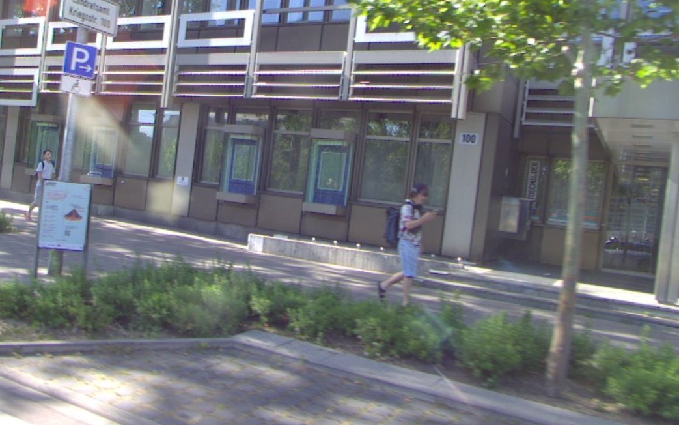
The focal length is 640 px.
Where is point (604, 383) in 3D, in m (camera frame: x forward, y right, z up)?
(6.37, 2.40, -1.51)

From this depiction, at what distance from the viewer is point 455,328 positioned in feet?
22.8

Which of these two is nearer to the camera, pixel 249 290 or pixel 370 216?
pixel 249 290

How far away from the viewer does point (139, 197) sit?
1778cm

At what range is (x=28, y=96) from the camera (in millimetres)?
19971

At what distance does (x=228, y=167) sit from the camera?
16670 mm

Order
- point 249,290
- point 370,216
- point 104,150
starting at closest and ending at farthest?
1. point 249,290
2. point 370,216
3. point 104,150

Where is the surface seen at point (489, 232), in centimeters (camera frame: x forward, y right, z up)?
(1445, 316, -41)

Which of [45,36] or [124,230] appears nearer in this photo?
[124,230]

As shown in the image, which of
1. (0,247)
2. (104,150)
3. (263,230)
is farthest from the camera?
(104,150)

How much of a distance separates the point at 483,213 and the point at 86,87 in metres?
8.77

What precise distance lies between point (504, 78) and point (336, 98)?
687 cm

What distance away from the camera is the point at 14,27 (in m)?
19.1

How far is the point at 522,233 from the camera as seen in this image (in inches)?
629

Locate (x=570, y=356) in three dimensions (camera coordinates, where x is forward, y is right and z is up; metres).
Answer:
(6.27, 2.07, -1.26)

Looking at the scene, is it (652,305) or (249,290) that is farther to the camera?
(652,305)

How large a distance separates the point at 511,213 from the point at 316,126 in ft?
15.9

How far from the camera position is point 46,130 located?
19511mm

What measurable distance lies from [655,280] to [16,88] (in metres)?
19.1

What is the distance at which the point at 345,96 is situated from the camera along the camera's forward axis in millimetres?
14254

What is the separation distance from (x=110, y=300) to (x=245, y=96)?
9.57 meters

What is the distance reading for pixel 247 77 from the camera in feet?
50.3

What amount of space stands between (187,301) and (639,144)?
9.46m
